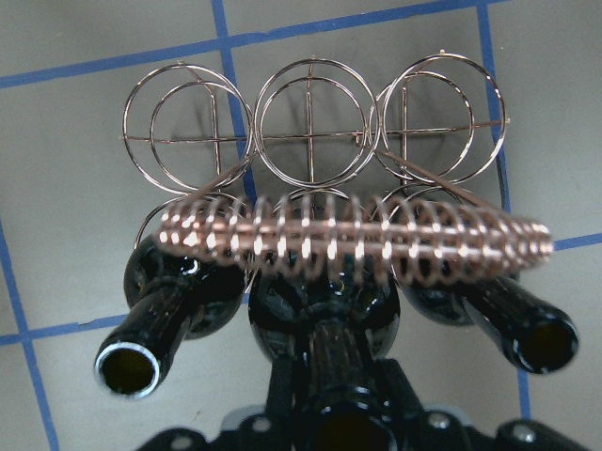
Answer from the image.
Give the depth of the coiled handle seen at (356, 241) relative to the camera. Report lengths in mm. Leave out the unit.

91

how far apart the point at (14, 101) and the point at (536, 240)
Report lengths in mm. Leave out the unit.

449

